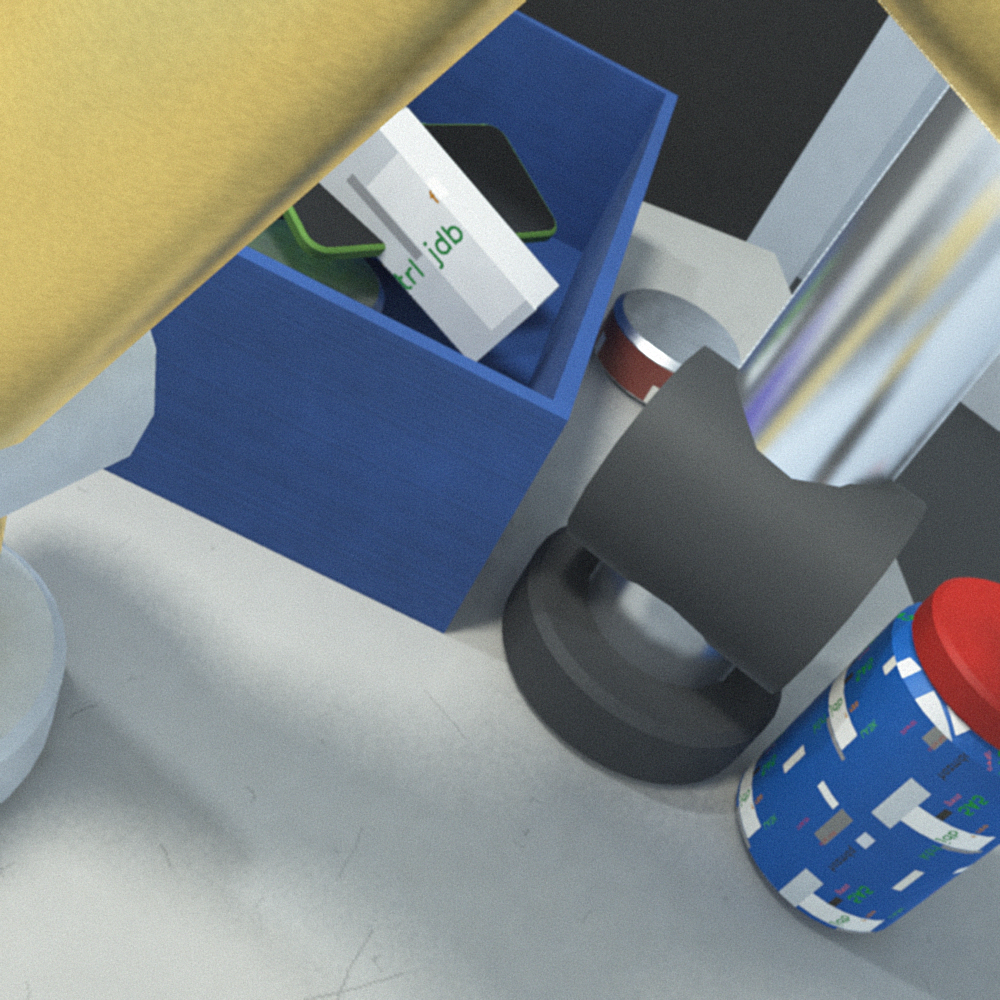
Operator: what depth is the can at x=655, y=340 at
Reply in plain English.
Robot: About 62.9 cm.
Operator: Report the depth value at point x=910, y=916. Reply in plain English.
Robot: That's 44.7 cm.
Operator: How far from the camera would you say point x=683, y=279 is? Reply in plain English.
Robot: Roughly 78.4 cm from the viewpoint.
